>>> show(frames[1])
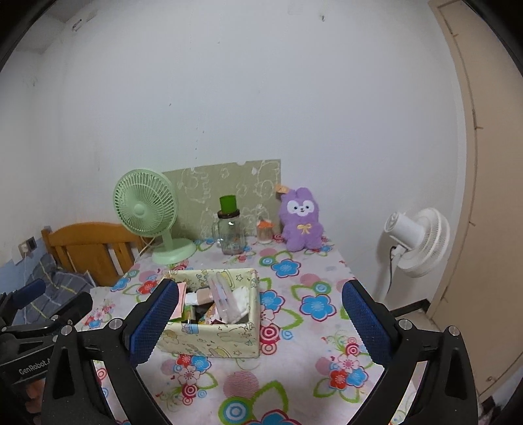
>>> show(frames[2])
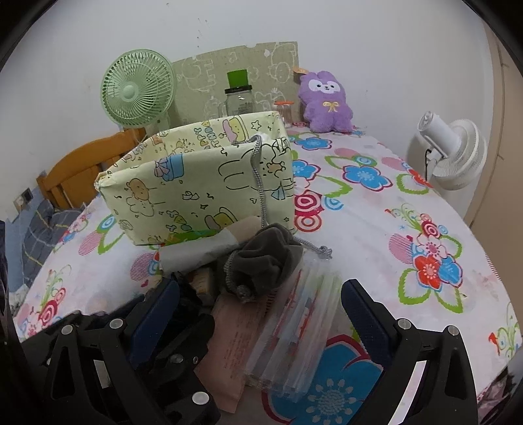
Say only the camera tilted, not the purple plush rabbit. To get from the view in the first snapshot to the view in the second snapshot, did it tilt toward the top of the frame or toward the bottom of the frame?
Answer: Toward the bottom of the frame
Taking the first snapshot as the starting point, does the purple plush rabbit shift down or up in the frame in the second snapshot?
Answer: Up
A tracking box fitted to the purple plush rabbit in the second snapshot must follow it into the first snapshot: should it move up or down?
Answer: Down
